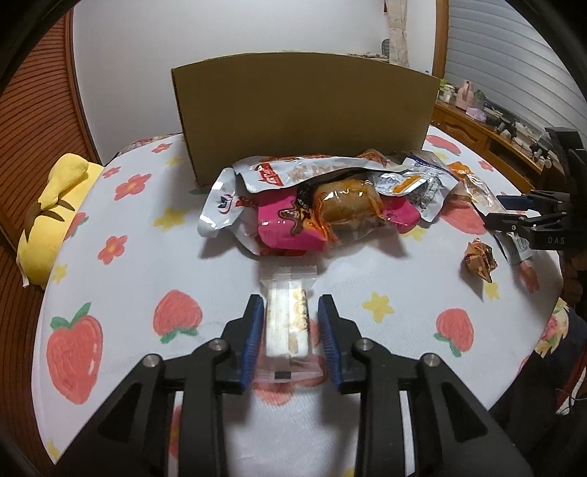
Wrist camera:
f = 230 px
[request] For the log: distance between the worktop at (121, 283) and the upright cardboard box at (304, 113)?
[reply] 21.5 cm
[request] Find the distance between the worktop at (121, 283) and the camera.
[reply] 13.4 cm
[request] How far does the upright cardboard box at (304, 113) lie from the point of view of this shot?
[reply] 18.7 cm
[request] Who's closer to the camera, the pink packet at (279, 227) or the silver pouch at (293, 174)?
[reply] the pink packet
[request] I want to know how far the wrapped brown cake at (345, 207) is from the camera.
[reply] 14.5 cm
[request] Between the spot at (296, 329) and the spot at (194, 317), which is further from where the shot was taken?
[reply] the spot at (194, 317)
